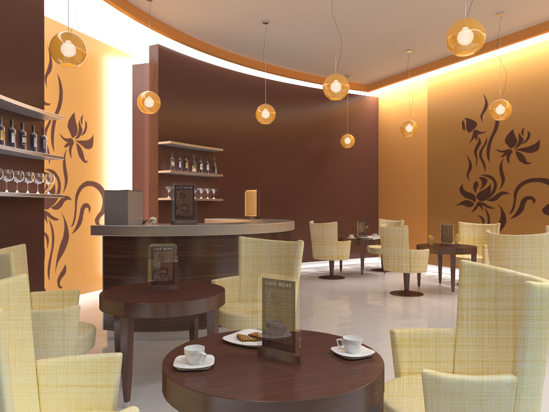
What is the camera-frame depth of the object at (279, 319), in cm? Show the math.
Edge pixels: (279, 274), (279, 361)
Real size across the view ≈ 34.3 cm
Apparent size = 361 − 274 = 87 px
Focal length ≈ 480 px
Distance from the camera = focal length × real size / apparent size = 480 × 34.3 / 87 = 189.2 cm
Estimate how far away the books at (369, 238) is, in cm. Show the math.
Edge pixels: (359, 237), (380, 237)
Real size across the view ≈ 38.3 cm
Apparent size = 380 − 359 = 21 px
Distance from the camera = focal length × real size / apparent size = 480 × 38.3 / 21 = 875.4 cm
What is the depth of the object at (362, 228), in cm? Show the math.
Edge pixels: (362, 220), (362, 237)
Real size across the view ≈ 31.1 cm
Apparent size = 237 − 220 = 17 px
Distance from the camera = focal length × real size / apparent size = 480 × 31.1 / 17 = 878.1 cm
